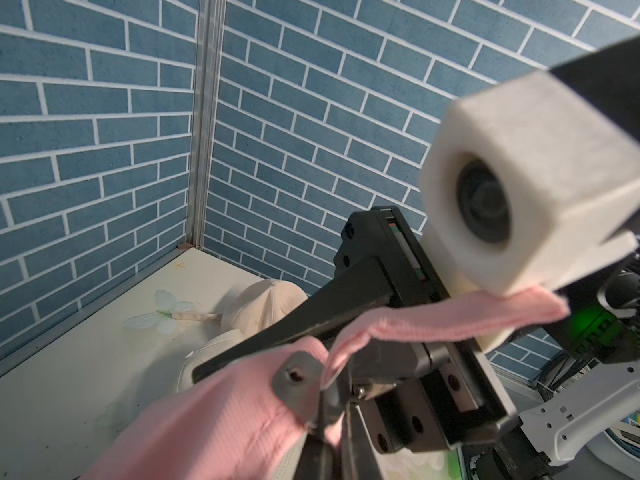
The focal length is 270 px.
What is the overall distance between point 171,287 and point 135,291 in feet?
0.203

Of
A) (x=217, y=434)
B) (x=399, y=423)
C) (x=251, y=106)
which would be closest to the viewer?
(x=217, y=434)

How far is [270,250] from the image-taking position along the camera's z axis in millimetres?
737

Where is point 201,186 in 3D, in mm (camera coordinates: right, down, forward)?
(-292, -121, 693)

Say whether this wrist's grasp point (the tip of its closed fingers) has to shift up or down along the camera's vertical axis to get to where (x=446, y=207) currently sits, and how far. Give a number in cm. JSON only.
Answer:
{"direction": "up", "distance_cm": 6.3}

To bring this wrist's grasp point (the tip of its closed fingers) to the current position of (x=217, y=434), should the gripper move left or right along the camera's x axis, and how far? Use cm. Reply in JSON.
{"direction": "left", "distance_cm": 3.1}

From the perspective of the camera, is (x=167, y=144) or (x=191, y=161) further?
(x=191, y=161)

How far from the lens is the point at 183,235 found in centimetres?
74.7

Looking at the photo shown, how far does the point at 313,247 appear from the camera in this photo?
27.54 inches

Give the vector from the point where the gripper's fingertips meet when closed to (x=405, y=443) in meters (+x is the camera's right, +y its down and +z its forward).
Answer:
(0.032, 0.026, 0.017)

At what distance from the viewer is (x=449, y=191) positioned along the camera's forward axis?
59 mm

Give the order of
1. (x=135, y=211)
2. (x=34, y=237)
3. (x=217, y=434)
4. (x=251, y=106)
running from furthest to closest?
(x=251, y=106) → (x=135, y=211) → (x=34, y=237) → (x=217, y=434)

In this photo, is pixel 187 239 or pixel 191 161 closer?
pixel 191 161

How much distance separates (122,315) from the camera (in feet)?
1.629

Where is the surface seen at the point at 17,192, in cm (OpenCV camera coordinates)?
(-37.9, -5.6, 36.5)

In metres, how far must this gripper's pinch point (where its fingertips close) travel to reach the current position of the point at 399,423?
0.040

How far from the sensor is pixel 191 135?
2.076ft

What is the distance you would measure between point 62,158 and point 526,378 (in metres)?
1.060

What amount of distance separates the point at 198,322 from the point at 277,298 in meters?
0.168

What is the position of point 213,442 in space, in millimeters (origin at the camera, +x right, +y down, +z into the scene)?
(-26, 47, 65)

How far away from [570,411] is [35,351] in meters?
0.770

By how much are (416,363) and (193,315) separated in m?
0.543

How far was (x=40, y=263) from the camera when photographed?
0.420 m

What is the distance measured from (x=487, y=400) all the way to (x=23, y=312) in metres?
0.602

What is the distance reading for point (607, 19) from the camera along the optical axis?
0.412 metres

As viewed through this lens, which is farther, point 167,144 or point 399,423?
point 167,144

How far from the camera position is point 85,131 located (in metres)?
0.418
